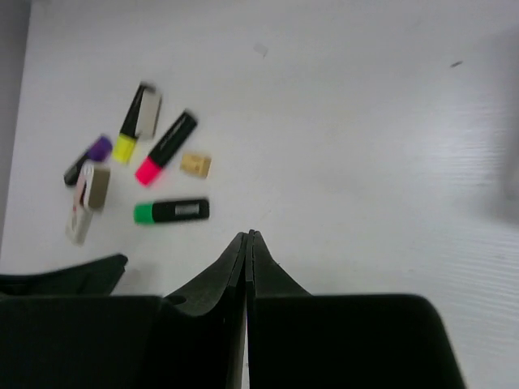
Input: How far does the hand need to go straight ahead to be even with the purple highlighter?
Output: Approx. 9.7 inches
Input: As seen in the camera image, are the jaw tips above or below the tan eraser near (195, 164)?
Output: Below
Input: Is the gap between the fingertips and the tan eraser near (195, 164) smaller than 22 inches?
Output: Yes
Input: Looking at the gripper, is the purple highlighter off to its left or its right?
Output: Left
